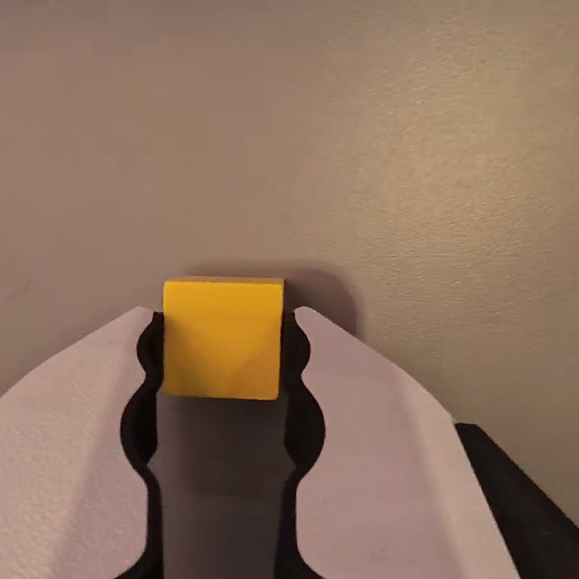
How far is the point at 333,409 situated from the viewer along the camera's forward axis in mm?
96

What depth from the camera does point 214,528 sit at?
0.512ft

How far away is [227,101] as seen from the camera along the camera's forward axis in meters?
0.150

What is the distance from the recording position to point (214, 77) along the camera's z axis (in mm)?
150

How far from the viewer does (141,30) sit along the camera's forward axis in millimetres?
151

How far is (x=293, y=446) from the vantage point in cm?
10.5

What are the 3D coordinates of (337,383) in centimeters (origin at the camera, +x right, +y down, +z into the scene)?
(0.7, 1.7, 10.3)

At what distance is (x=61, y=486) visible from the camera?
7.6cm

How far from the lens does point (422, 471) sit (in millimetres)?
86

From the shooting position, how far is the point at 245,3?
5.87 inches
